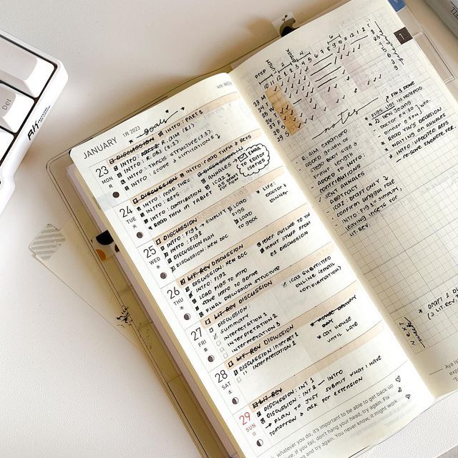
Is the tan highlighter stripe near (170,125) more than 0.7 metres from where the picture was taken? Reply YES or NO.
NO.
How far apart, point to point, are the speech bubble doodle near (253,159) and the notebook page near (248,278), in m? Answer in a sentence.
The speech bubble doodle near (253,159) and the notebook page near (248,278) are 0.058 metres apart.
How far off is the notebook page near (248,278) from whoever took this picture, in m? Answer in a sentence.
From the viewpoint of this photo, the notebook page near (248,278) is 0.413 metres away.
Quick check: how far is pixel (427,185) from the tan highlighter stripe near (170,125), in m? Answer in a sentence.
distance from pixel (427,185) to the tan highlighter stripe near (170,125) is roughly 0.132 metres
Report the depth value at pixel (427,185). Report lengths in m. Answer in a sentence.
The camera is separated from pixel (427,185) by 0.422 metres.
